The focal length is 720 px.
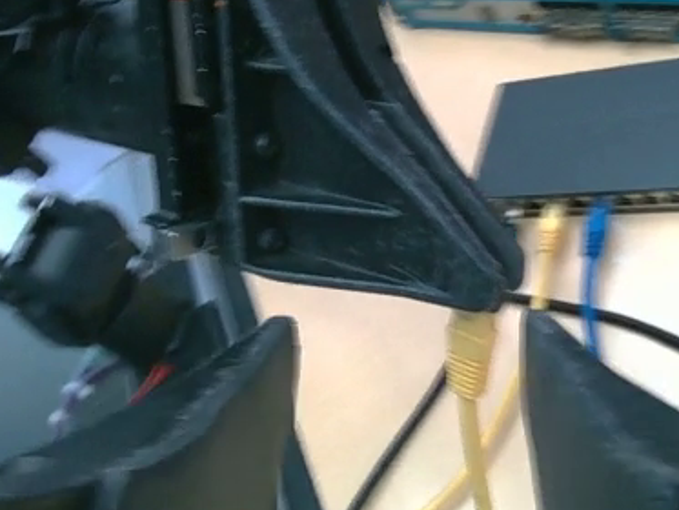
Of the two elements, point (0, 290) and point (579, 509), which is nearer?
point (579, 509)

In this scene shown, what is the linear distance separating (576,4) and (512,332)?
239mm

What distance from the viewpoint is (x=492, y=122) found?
47.4 cm

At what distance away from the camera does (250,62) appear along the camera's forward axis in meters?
0.203

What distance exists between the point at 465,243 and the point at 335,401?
28.8 cm

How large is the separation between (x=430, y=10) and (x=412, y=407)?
336 millimetres

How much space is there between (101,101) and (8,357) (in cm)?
54.5

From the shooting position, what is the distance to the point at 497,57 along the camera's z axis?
0.545 m

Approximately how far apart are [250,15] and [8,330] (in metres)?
0.636

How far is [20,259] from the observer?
469 mm

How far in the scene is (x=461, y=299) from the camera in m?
0.195

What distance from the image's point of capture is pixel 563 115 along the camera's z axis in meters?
0.443

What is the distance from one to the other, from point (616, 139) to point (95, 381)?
0.446m

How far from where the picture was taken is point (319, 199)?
0.687 ft

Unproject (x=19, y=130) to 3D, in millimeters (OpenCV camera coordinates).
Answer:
(-124, -49, 296)

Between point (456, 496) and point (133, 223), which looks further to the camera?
point (133, 223)

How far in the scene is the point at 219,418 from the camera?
0.312ft

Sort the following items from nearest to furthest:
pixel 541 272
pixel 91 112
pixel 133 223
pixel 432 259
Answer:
pixel 432 259, pixel 91 112, pixel 541 272, pixel 133 223

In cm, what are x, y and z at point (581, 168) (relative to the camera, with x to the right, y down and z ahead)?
(14.4, -5.1, 41.2)

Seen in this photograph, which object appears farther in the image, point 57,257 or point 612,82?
point 57,257

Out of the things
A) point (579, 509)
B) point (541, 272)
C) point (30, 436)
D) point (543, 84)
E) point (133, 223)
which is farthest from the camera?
point (133, 223)

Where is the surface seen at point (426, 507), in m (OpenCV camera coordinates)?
(0.047, 0.133, 0.380)

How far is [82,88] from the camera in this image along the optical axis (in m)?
0.249
